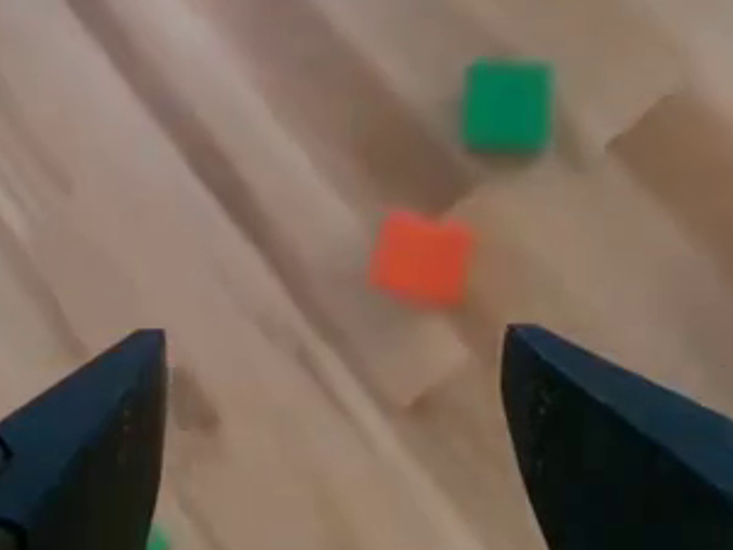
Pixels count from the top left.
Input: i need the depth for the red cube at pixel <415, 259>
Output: Approximately 29.3 centimeters
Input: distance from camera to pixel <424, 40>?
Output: Approximately 32.1 centimeters
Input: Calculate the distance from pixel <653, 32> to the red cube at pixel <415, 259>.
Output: Approximately 12.5 centimeters
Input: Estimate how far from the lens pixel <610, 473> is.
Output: Approximately 8.4 centimeters
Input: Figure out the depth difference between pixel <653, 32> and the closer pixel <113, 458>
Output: Approximately 22.9 centimeters
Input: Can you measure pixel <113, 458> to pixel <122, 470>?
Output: Approximately 0.5 centimeters
